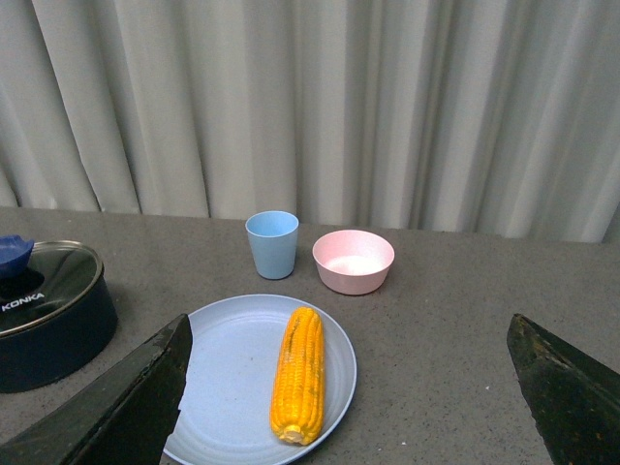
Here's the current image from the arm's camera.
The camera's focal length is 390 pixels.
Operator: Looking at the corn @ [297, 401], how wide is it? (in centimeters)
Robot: 4.6 centimeters
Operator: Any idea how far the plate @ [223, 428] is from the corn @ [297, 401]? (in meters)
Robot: 0.083 meters
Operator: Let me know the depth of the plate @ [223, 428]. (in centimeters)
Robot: 36.5 centimeters
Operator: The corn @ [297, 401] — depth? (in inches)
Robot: 13.5 inches
